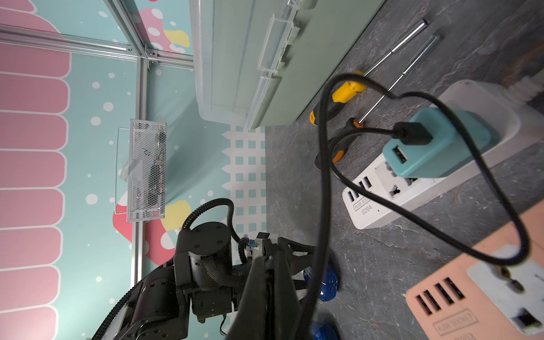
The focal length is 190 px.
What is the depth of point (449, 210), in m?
0.163
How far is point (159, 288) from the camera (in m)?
0.253
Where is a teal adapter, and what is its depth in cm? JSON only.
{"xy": [431, 161], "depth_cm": 11.3}
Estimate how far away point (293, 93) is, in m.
0.335
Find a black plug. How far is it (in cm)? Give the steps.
Pixel: (412, 133)
Edge pixels: (412, 122), (412, 144)
Apparent size = 144 - 122 = 22 px
Physical size ≈ 1.2 cm
Distance from the camera = focal length · physical size / apparent size = 190 · 1.2 / 22 = 10.4 cm
